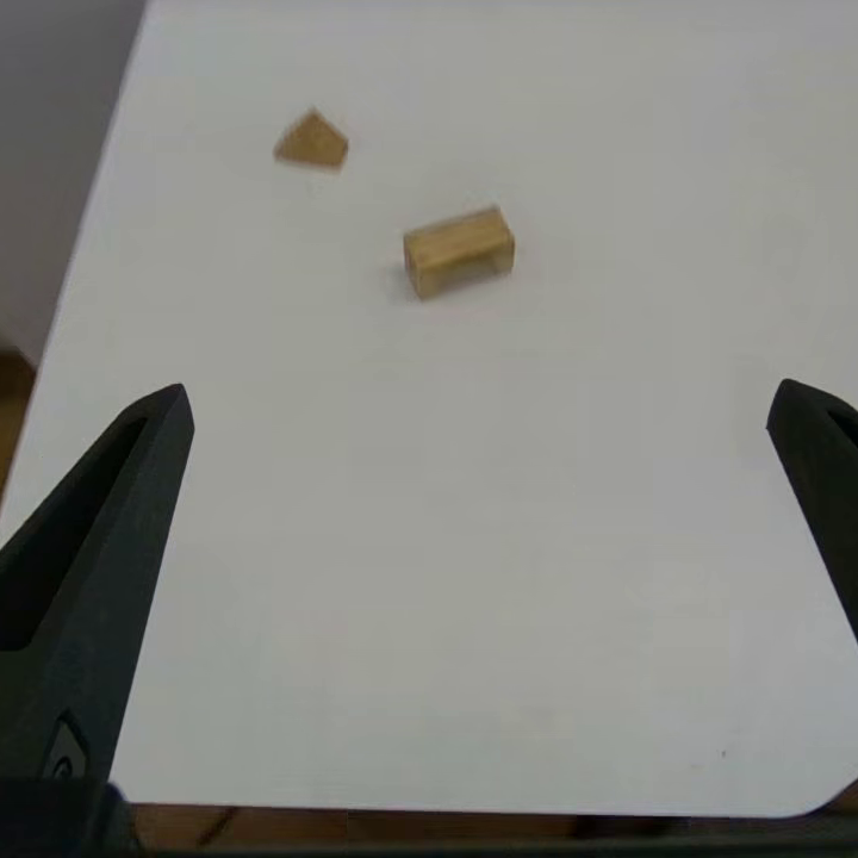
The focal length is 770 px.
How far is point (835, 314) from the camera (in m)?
0.454
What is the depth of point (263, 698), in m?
0.362
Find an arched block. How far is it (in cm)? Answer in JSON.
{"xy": [459, 249], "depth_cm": 44.1}
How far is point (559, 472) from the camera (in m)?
0.411
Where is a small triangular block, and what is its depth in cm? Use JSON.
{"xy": [310, 138], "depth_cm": 51.5}
